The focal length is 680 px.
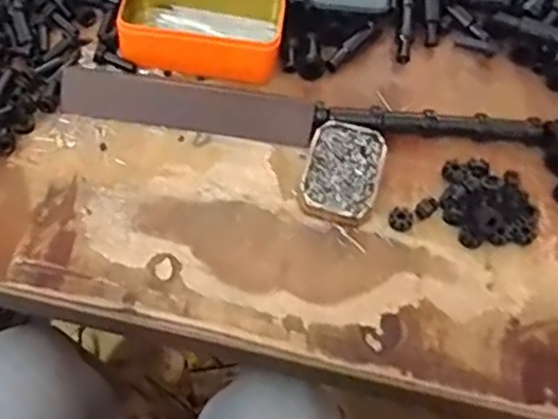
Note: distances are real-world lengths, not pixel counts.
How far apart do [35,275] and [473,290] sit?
33.5 centimetres

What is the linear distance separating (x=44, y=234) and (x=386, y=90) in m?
0.33

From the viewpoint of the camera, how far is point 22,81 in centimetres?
56.9

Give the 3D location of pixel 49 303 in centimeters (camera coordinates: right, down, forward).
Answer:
(-17.4, 7.1, 49.9)

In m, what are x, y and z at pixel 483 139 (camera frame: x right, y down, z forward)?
(0.175, -0.060, 0.600)

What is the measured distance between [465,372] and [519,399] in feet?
0.13

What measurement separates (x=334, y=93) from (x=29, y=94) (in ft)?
0.89

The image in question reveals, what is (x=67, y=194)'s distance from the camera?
53.8cm

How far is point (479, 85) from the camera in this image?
2.109 ft

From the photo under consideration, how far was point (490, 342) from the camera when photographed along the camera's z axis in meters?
0.51

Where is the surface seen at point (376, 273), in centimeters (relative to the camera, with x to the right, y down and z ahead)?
(7.5, 5.0, 53.5)

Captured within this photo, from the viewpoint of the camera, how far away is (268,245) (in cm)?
53.9

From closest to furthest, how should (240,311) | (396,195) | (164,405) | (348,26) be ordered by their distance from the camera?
(240,311), (396,195), (348,26), (164,405)

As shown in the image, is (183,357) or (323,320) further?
(183,357)

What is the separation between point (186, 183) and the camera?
0.56 m

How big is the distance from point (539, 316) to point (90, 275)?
33.8 centimetres

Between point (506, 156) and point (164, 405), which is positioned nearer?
point (506, 156)

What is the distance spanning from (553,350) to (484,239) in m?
0.09

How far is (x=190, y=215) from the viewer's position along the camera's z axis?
0.54 metres

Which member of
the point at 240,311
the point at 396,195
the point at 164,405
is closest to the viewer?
the point at 240,311

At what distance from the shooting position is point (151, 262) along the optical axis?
1.695ft

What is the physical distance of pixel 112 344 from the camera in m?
1.16

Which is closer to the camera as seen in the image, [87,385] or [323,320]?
[323,320]
